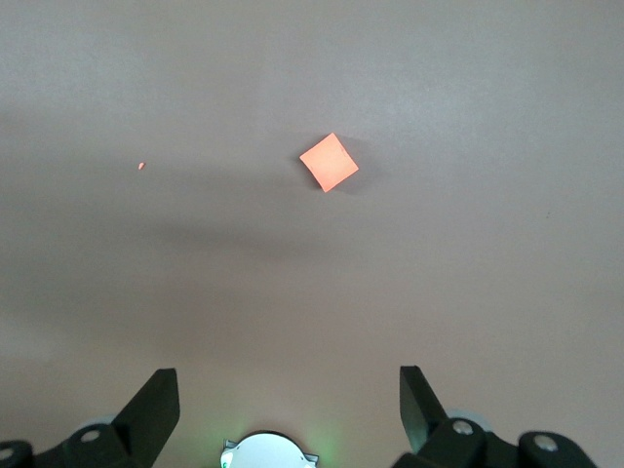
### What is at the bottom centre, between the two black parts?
It is a white, rounded object with a dark rim, seen only in part.

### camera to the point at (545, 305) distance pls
Around 24.5 inches

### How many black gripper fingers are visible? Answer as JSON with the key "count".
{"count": 2}

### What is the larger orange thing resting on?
It is resting on a plain grey surface.

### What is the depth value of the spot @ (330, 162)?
Around 22.0 inches

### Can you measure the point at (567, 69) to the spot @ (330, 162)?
Around 14.3 inches

